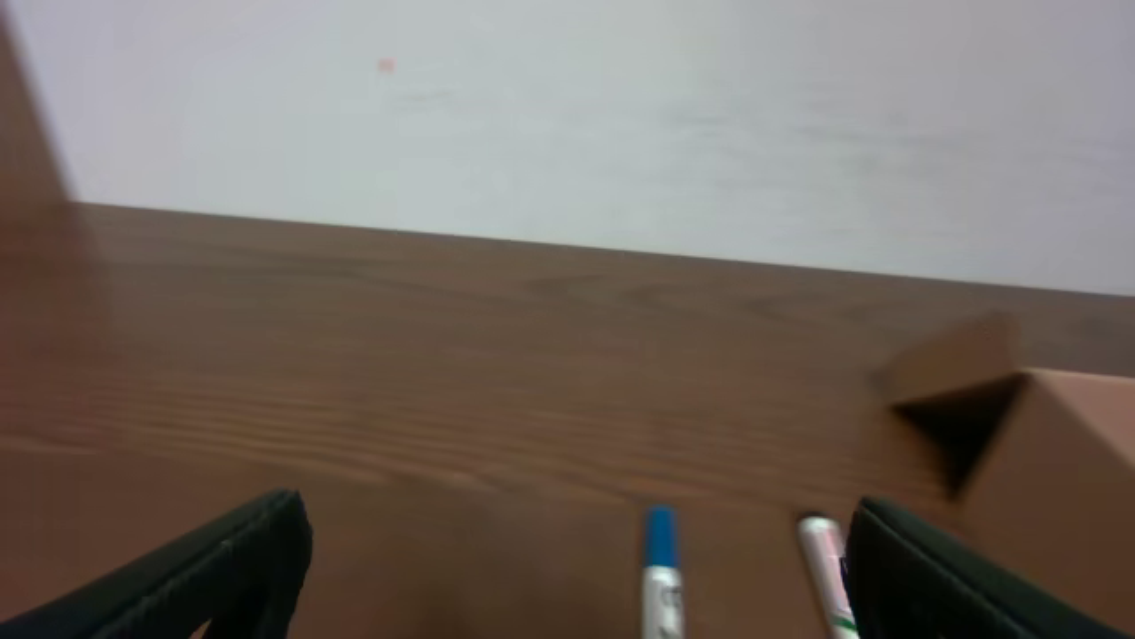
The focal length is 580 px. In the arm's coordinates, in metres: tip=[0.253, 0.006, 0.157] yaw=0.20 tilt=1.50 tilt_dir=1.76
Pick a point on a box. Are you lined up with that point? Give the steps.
Box: pixel (1031, 426)
Where the gripper would land, going straight down: below the picture
Gap right in the picture ≈ 0.237 m
Gap up in the picture ≈ 0.153 m
Picture right, in the arm's axes = (cos(yaw), sin(yaw)) = (cos(0.20), sin(0.20)) = (0.980, 0.199)
Picture up, in the arm's axes = (-sin(yaw), cos(yaw)) = (-0.199, 0.980)
Move = gap right × picture right + gap up × picture up = 0.237 × (0.980, 0.199) + 0.153 × (-0.199, 0.980) = (0.202, 0.197) m
New position = tip + move = (0.253, 0.006) + (0.202, 0.197) = (0.455, 0.203) m
Distance to move = √(0.202² + 0.197²) = 0.282 m
Lined up (within 0.02 m)? 0.282 ≥ 0.02, so no
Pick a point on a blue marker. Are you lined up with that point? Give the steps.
Blue marker: pixel (660, 574)
Where the gripper would land, going straight down: below the picture
Gap right in the picture ≈ 0.054 m
Gap up in the picture ≈ 0.107 m
Picture right, in the arm's axes = (cos(yaw), sin(yaw)) = (cos(0.20), sin(0.20)) = (0.980, 0.199)
Picture up, in the arm's axes = (-sin(yaw), cos(yaw)) = (-0.199, 0.980)
Move = gap right × picture right + gap up × picture up = 0.054 × (0.980, 0.199) + 0.107 × (-0.199, 0.980) = (0.032, 0.116) m
New position = tip + move = (0.253, 0.006) + (0.032, 0.116) = (0.285, 0.122) m
Distance to move = √(0.032² + 0.116²) = 0.120 m
Lined up (within 0.02 m)? 0.120 ≥ 0.02, so no
